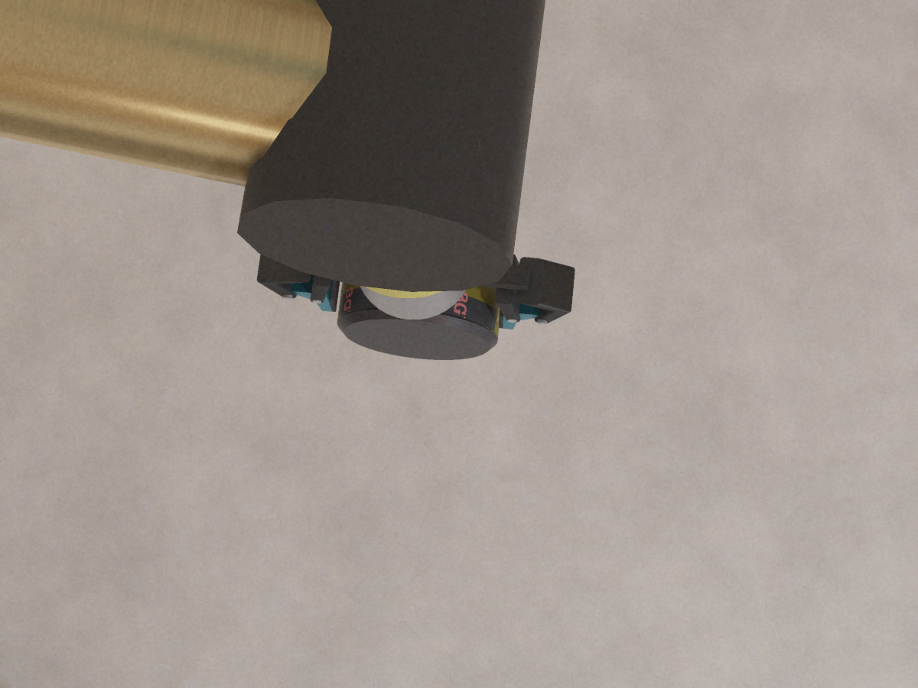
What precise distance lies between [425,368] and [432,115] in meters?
0.599

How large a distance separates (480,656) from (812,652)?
0.735ft

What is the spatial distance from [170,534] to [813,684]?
0.448 metres

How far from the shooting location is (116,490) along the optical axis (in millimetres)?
1122

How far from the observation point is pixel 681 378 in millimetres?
1139

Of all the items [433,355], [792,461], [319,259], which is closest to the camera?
[319,259]

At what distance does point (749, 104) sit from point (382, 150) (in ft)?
2.297

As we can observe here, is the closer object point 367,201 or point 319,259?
point 367,201

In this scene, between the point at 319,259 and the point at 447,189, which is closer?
the point at 447,189

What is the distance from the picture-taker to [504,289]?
0.785 metres

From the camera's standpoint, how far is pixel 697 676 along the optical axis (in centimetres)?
108.5

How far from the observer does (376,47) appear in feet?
1.818

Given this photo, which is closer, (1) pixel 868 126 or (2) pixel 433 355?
(2) pixel 433 355

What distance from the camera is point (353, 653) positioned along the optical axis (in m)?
1.091

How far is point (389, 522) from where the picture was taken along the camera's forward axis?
3.656 ft

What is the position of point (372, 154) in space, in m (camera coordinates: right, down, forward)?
(-0.029, -0.064, 0.544)

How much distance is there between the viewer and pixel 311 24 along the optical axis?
56.0 centimetres

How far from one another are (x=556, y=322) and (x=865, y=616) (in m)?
0.292

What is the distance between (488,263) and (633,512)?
1.832 ft

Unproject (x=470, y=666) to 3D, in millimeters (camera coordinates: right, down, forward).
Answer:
(8, 217, 1088)

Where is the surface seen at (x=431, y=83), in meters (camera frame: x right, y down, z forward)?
(-0.010, -0.089, 0.553)

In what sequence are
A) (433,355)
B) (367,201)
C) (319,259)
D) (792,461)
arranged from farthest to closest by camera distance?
(792,461) > (433,355) > (319,259) > (367,201)

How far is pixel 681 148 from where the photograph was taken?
3.884 feet
